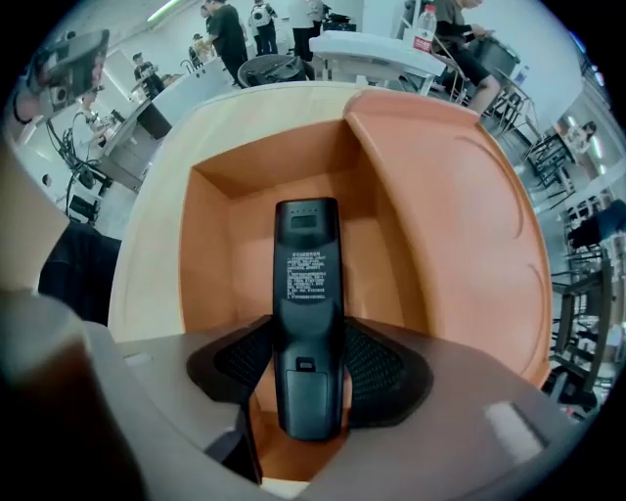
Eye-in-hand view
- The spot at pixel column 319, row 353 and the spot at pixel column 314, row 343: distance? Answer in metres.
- 0.009 m
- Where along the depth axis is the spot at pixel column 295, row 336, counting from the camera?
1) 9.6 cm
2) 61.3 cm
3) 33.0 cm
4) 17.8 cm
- 1) 9.6 cm
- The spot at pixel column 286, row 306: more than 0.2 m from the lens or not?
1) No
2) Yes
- 1) No
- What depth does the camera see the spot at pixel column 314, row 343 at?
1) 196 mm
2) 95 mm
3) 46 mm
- 2) 95 mm
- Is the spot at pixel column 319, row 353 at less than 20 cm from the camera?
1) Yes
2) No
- 1) Yes
